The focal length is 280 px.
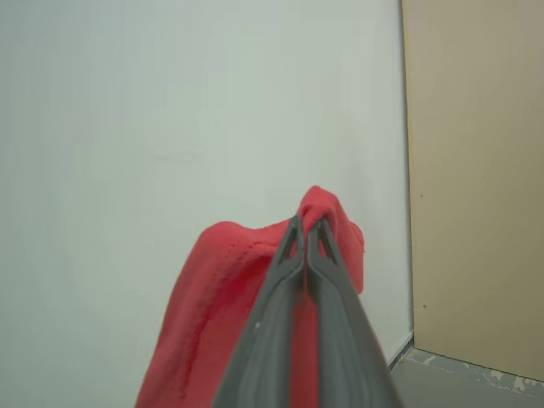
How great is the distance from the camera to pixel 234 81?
49.4 centimetres

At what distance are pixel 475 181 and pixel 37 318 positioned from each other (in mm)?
1046

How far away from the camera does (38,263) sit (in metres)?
0.361

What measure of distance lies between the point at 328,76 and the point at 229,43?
0.252 meters

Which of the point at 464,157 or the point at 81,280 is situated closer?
the point at 81,280

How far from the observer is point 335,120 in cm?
65.7

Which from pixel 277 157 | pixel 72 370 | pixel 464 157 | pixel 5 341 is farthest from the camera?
pixel 464 157

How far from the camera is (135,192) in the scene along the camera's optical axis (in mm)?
432

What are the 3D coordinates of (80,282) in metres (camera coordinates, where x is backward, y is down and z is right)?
(-0.395, 0.109, -0.263)

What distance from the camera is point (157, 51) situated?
418 mm

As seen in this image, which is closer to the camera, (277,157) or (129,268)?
(129,268)

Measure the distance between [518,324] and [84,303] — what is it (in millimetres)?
1186

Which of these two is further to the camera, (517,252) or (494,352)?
(494,352)

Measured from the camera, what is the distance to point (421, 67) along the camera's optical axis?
829 millimetres

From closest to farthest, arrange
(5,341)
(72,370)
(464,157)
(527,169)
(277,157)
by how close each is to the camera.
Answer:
(5,341)
(72,370)
(277,157)
(527,169)
(464,157)

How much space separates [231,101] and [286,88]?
0.437ft

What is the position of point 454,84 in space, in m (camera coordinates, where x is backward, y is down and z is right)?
(-0.776, -0.361, 0.546)

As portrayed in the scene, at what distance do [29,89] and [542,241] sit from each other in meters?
1.140

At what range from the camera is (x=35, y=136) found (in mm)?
350

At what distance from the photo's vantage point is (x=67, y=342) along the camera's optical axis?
40.0 centimetres

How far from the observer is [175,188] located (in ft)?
1.510

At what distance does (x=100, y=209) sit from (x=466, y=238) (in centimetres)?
100.5

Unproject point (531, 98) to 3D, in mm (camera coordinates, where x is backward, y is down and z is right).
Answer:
(-655, -285, 691)
